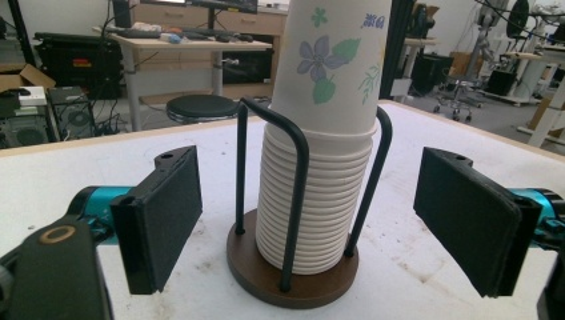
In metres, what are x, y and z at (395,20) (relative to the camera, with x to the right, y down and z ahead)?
(0.533, -0.660, 1.364)

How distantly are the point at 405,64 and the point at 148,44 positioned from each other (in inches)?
93.34

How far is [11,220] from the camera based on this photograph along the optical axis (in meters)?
0.248

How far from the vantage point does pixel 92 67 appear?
7.602ft

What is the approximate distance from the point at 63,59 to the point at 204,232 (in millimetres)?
2664

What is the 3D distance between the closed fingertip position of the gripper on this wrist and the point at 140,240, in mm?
64

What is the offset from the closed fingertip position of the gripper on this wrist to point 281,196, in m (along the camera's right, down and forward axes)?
(-0.010, 0.016, 0.073)

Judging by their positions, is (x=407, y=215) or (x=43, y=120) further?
(x=43, y=120)

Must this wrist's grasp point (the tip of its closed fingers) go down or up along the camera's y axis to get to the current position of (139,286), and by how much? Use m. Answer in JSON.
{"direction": "down", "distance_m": 0.024}

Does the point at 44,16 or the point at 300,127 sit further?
the point at 44,16

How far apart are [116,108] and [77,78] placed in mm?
403

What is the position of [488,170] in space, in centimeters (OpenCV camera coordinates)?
(31.3, 1.5, 43.8)

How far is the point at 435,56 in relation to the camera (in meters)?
4.088

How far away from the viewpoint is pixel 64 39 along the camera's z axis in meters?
2.165

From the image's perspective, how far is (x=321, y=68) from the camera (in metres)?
0.149

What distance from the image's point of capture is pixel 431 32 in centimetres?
412.4

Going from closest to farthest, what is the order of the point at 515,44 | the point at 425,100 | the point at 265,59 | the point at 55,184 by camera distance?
the point at 55,184 → the point at 265,59 → the point at 425,100 → the point at 515,44

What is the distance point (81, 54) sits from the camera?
7.387ft

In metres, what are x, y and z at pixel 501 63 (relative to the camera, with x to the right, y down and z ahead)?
(3.295, -1.452, 4.314)

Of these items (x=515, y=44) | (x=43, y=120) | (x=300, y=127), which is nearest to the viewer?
(x=300, y=127)

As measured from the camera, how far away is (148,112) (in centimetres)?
227.2

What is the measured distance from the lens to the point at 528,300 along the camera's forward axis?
0.227 metres

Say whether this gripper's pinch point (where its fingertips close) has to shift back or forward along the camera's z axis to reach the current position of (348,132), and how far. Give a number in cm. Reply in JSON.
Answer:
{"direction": "forward", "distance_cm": 4.9}

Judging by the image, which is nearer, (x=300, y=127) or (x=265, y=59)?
(x=300, y=127)

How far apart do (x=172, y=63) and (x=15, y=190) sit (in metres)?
1.813

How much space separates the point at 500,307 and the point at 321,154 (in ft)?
0.629

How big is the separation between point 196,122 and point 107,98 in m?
1.794
